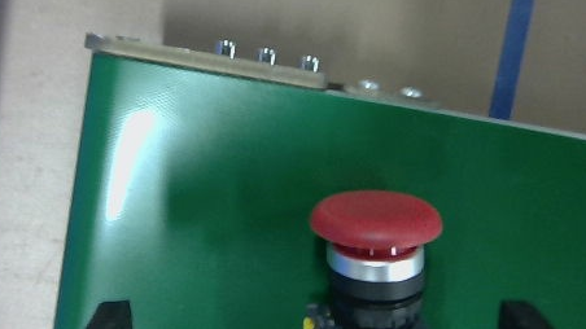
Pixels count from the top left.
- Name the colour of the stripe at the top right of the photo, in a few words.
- Dark blue.
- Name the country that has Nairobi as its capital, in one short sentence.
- Nairobi is the capital of Kenya.
- Give an estimate of the overall length of the red-capped button at pixel (x=375, y=232). Measure in mm. No need to be exact.
- It's 43 millimetres long.
- Estimate the camera's range to the red-capped button at pixel (x=375, y=232). Measure in mm. No need to be exact.
- Roughly 189 millimetres.
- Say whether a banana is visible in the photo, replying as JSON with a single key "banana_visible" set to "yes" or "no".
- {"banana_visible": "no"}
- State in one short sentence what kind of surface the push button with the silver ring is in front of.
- The push button is in front of a shiny green surface.
